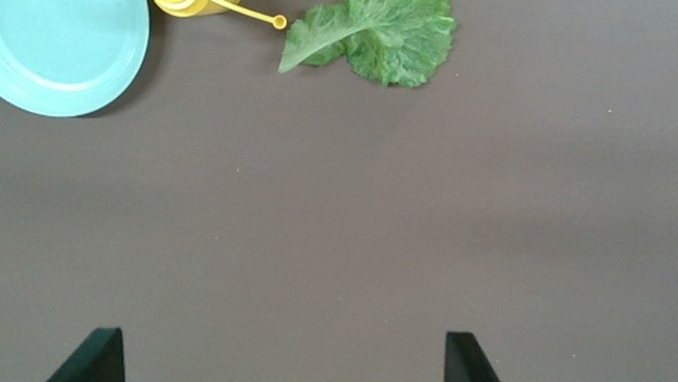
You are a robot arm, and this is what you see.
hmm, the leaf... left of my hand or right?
right
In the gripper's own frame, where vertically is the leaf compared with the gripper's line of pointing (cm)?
13.0 up
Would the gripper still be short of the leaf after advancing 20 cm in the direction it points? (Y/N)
Y
